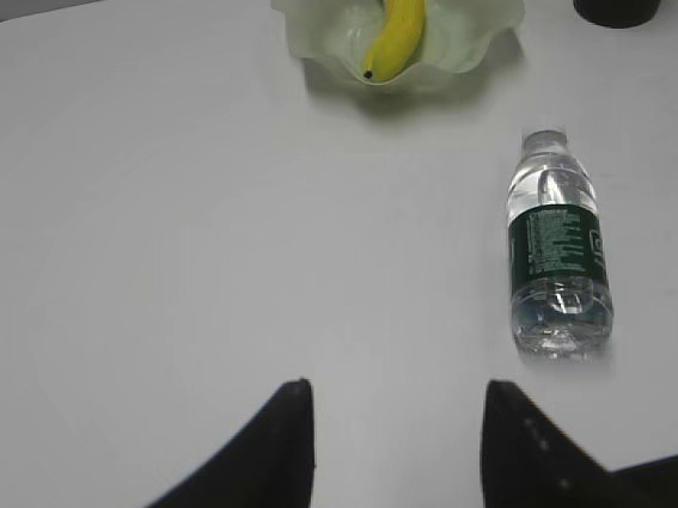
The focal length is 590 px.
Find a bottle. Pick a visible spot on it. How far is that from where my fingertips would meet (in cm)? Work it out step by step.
Where the fingertips would meet: pixel (396, 438), depth ≈ 12.0 cm
Bottle: pixel (562, 310), depth ≈ 34.3 cm
Forward = object depth − fingertip depth = 34.3 − 12.0 = 22.3 cm
Right of the fingertips ≈ 10.2 cm
Down from the fingertips ≈ -0.9 cm
Distance = √(forward² + right² + down²) = √(22.3² + 10.2² + (-0.9)²) = 24.5 cm
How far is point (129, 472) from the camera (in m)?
0.36
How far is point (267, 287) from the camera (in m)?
0.42
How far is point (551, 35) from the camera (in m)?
0.54
